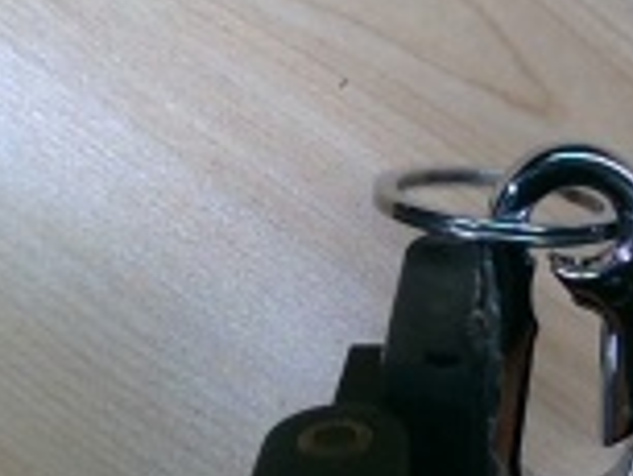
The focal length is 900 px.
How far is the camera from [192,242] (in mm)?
159

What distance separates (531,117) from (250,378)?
6.6cm

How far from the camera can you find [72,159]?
161mm

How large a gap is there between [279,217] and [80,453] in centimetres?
5.6

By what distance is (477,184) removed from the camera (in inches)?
5.78

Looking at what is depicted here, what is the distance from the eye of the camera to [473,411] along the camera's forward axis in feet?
0.25

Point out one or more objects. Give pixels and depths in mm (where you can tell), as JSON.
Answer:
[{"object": "pale wooden counter", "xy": [31, 84], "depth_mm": 161}, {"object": "silver snap hook", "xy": [573, 366], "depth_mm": 149}, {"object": "key ring", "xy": [436, 196]}]

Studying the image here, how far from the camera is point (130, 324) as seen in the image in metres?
0.16

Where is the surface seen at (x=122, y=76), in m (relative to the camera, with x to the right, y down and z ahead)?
(-0.031, -0.026, 0.158)

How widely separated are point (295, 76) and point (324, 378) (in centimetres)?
5.2

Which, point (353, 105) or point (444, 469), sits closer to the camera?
point (444, 469)

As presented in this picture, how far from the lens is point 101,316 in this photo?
0.538 ft

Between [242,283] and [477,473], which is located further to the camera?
[242,283]

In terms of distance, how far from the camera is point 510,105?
146 mm

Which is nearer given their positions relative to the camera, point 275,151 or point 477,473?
point 477,473

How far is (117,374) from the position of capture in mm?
165

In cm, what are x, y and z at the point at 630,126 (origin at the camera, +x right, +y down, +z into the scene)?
(5.2, -1.9, 14.3)

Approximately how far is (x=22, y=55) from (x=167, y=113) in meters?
0.03
